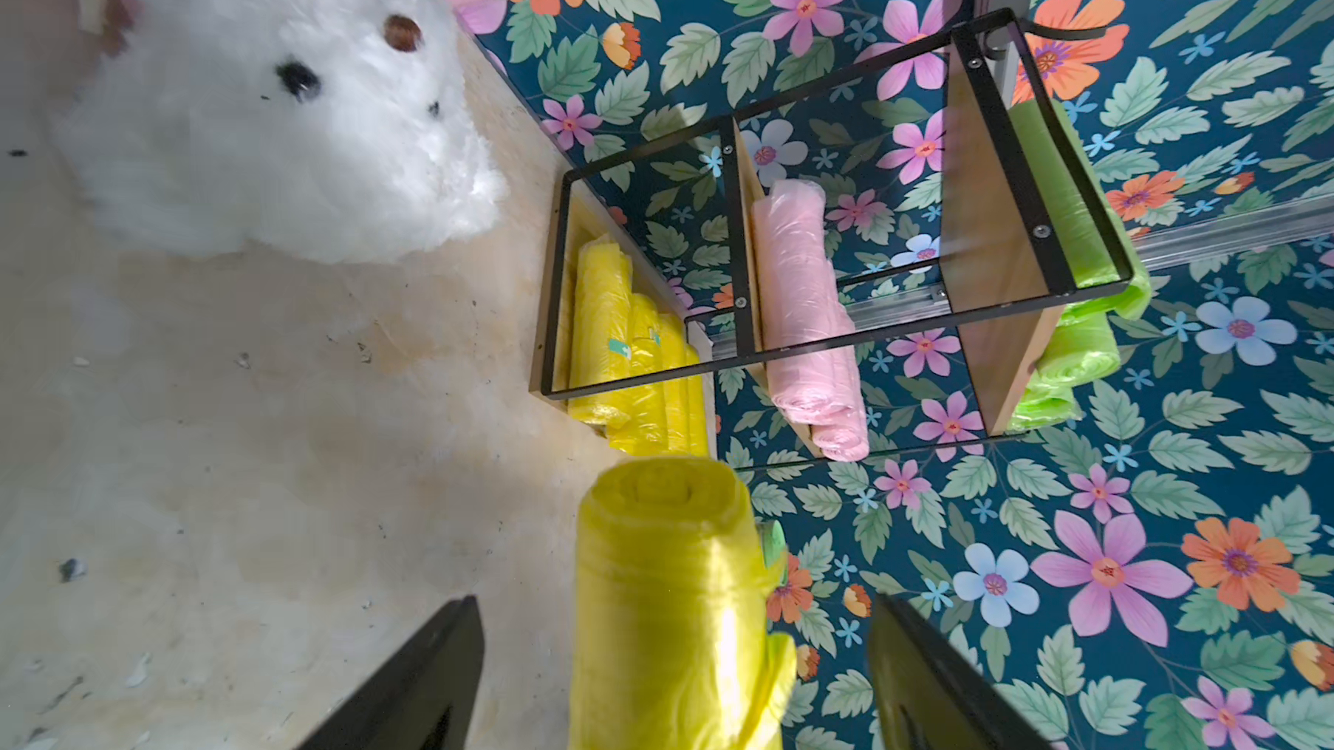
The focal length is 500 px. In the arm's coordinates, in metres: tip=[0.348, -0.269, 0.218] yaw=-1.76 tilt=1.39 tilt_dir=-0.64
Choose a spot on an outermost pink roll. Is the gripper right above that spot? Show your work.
Outermost pink roll: pixel (795, 278)
Where the gripper would land: (100, 662)
Error right in the picture ≈ 0.167 m
Error up in the picture ≈ 0.219 m
Picture right, in the arm's axes = (cos(yaw), sin(yaw)) = (cos(-1.76), sin(-1.76)) = (-0.188, -0.982)
Picture up, in the arm's axes = (-sin(yaw), cos(yaw)) = (0.982, -0.188)
Move = error right * picture right + error up * picture up = 0.167 * (-0.188, -0.982) + 0.219 * (0.982, -0.188) = (0.184, -0.205) m
New position = tip + move = (0.348, -0.269) + (0.184, -0.205) = (0.532, -0.474) m
Distance to move = sqrt(0.184^2 + (-0.205)^2) = 0.275 m
Lined up (within 0.02 m)? 0.275 >= 0.02, so no
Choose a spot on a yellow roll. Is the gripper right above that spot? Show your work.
Yellow roll: pixel (603, 267)
Where the gripper would land: (100, 662)
Error right in the picture ≈ 0.161 m
Error up in the picture ≈ 0.282 m
Picture right, in the arm's axes = (cos(yaw), sin(yaw)) = (cos(-1.76), sin(-1.76)) = (-0.188, -0.982)
Picture up, in the arm's axes = (-sin(yaw), cos(yaw)) = (0.982, -0.188)
Move = error right * picture right + error up * picture up = 0.161 * (-0.188, -0.982) + 0.282 * (0.982, -0.188) = (0.247, -0.211) m
New position = tip + move = (0.348, -0.269) + (0.247, -0.211) = (0.595, -0.480) m
Distance to move = sqrt(0.247^2 + (-0.211)^2) = 0.325 m
Lined up (within 0.02 m)? 0.325 >= 0.02, so no
